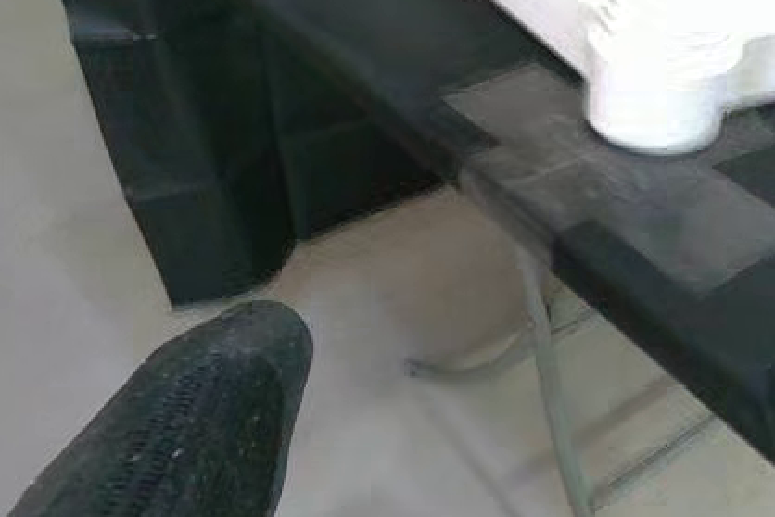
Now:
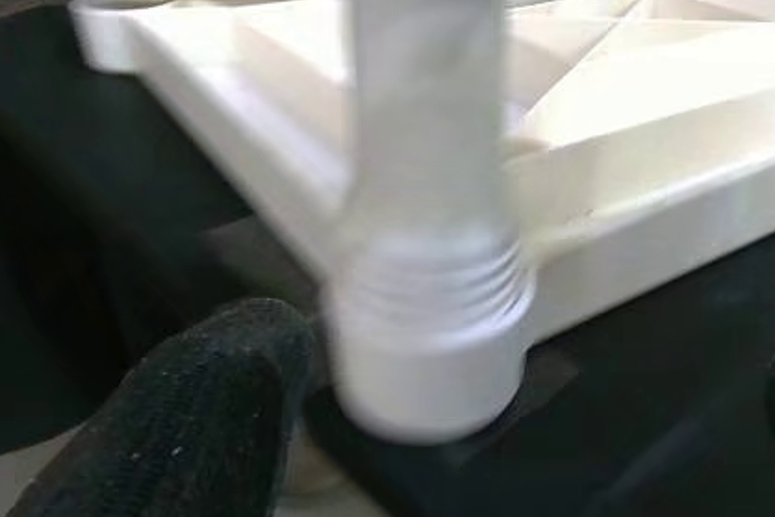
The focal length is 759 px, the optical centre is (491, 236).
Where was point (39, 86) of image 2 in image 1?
out of view
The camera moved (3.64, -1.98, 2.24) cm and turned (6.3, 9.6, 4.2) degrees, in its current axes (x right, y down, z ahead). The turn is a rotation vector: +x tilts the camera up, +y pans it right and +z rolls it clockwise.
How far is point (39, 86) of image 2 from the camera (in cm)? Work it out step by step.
Match in image 1: out of view, so can't triangulate
Estimated depth ≈ 41.4 cm
